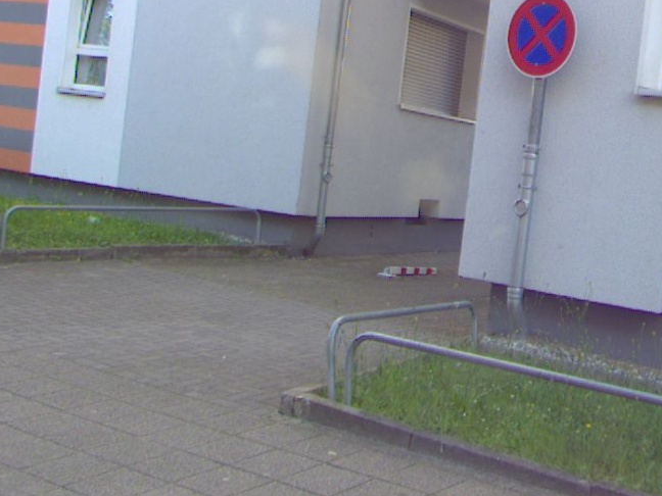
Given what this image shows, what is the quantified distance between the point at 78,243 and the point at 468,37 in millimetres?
7059

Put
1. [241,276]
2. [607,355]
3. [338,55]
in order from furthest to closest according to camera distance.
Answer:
[338,55] → [241,276] → [607,355]

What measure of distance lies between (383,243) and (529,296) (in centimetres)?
673

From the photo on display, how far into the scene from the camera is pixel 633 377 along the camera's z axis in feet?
21.2

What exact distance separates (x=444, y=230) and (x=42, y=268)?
680 centimetres

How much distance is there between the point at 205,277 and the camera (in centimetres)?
1021

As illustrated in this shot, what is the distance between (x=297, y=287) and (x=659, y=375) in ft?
14.7

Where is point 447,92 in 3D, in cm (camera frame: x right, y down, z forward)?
(177, -225, 1507)

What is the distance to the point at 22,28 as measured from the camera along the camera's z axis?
15.0m

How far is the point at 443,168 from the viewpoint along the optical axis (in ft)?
48.1

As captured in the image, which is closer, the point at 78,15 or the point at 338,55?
the point at 338,55

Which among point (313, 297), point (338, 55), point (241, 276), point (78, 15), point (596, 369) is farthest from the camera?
point (78, 15)

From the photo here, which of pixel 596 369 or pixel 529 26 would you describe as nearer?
pixel 596 369

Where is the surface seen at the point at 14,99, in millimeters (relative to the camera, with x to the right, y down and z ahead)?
(-4230, -2000, 15064)

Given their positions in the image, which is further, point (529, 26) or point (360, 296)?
point (360, 296)

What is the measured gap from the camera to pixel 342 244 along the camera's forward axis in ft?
43.5

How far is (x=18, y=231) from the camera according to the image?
1084 centimetres

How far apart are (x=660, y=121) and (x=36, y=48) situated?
413 inches

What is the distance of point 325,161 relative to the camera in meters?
12.3

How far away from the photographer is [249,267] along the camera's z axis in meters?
11.3

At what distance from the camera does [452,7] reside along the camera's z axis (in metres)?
14.2

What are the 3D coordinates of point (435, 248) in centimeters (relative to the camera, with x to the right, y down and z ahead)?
(159, 0, 1518)

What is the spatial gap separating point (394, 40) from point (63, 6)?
4562 mm
